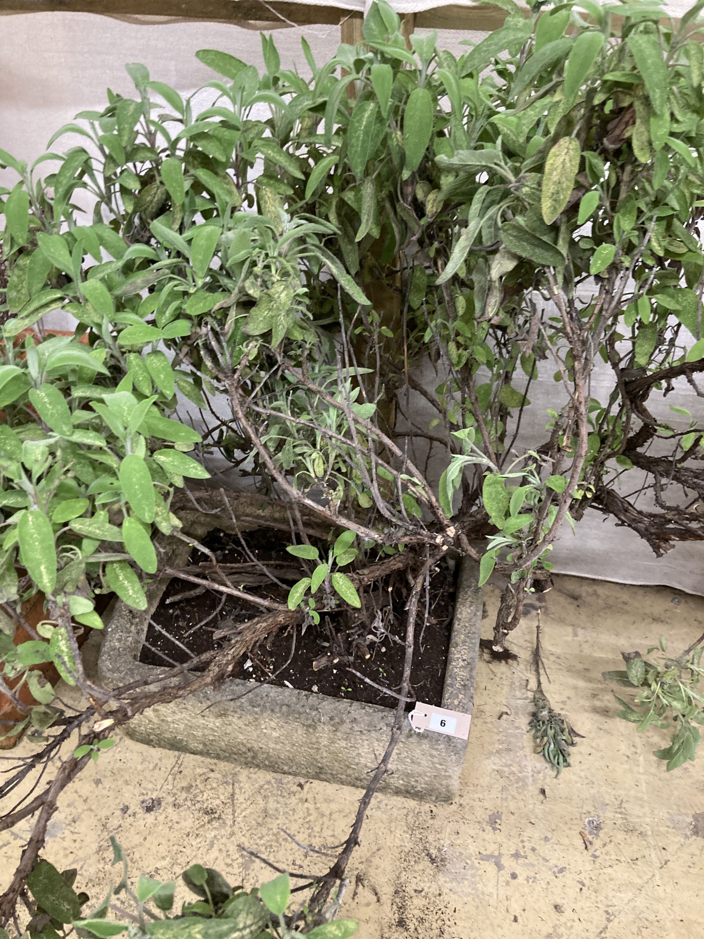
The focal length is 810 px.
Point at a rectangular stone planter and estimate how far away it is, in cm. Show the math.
Position in the image: (292, 711)
Endpoints: (100, 657), (466, 742)
Apparent span = sqrt((466 - 100)^2 + (742 - 657)^2) = 376 px
Real span: about 42.3 cm
Depth = focal length * real span / apparent span = 810 * 42.3 / 376 = 91.1 cm
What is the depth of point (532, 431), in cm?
118.1
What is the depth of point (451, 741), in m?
0.861
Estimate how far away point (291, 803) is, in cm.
96.3
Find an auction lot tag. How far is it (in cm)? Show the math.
Position in the image: (439, 720)
Endpoints: (409, 714), (469, 727)
Apparent span = sqrt((469 - 409)^2 + (727 - 714)^2) = 61 px
Real span: about 6.4 cm
Depth = focal length * real span / apparent span = 810 * 6.4 / 61 = 85.0 cm
